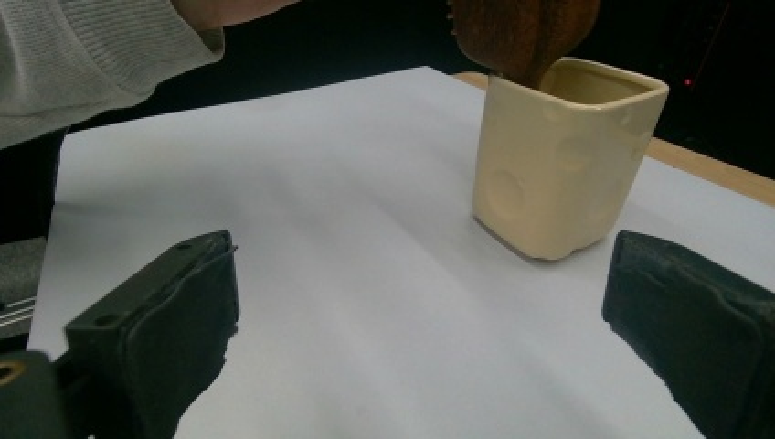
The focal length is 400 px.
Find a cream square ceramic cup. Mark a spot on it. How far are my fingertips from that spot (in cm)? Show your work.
Where the fingertips would meet: at (418, 242), depth ≈ 11.2 cm
Cream square ceramic cup: at (565, 132), depth ≈ 20.7 cm
Forward = object depth - fingertip depth = 20.7 - 11.2 = 9.5 cm
Right of the fingertips ≈ 8.5 cm
Down from the fingertips ≈ -5.2 cm
Distance = sqrt(forward^2 + right^2 + down^2) = sqrt(9.5^2 + 8.5^2 + (-5.2)^2) = 13.8 cm
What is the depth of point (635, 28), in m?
1.347
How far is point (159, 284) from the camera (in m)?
0.066
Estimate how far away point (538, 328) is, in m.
0.223
